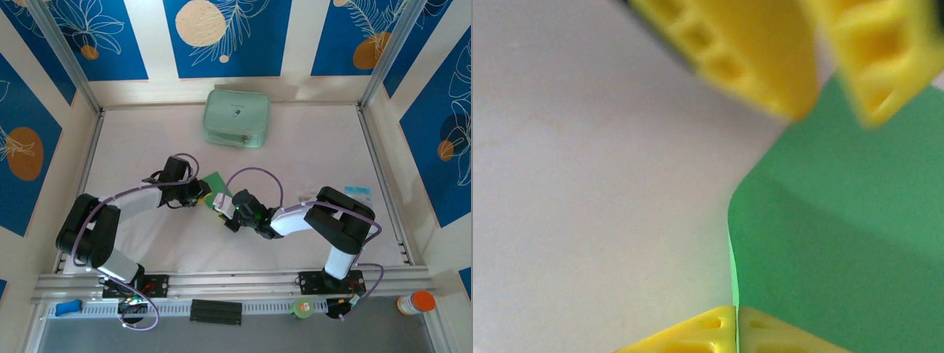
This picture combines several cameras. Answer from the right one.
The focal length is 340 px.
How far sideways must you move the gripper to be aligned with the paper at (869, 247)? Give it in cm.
5.2 cm right
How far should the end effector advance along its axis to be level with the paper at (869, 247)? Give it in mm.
40 mm
